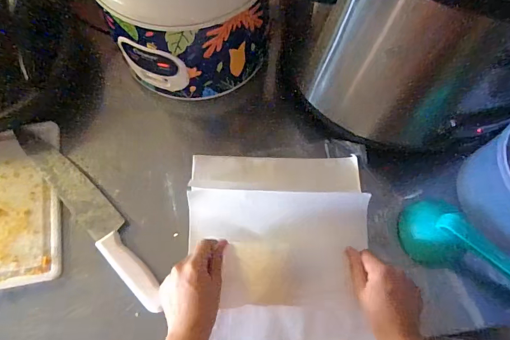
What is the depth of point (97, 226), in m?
0.529
